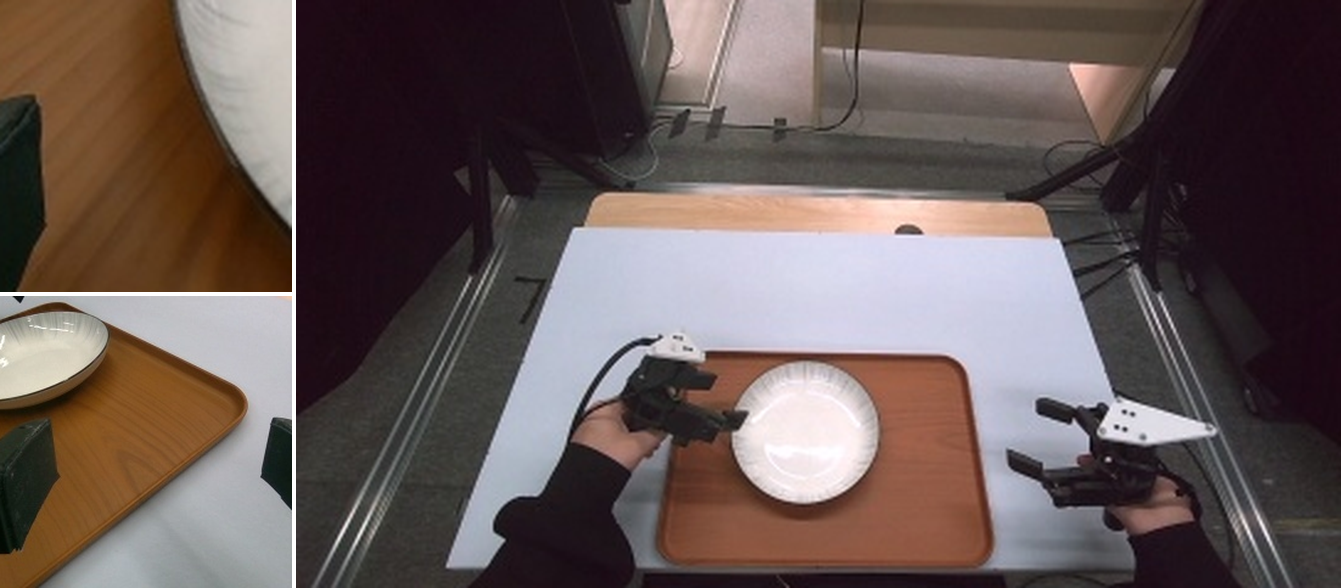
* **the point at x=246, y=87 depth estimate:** 15.5 centimeters
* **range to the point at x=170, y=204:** 14.8 centimeters
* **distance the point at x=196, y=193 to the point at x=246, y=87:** 3.1 centimeters
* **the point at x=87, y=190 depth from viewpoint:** 14.6 centimeters
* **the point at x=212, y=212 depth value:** 14.9 centimeters
